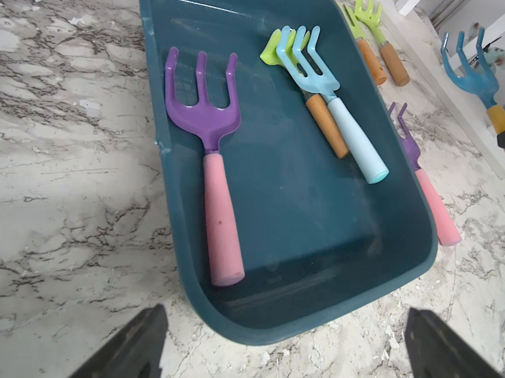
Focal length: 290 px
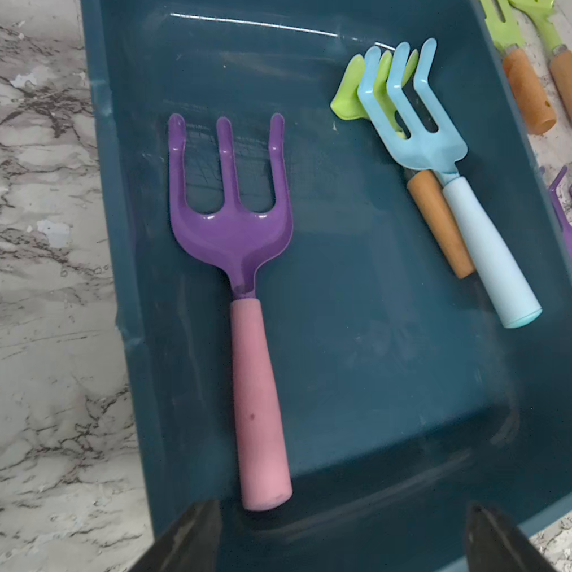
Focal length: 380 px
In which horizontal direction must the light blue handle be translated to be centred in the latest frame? Left.
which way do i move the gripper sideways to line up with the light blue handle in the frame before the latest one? Right.
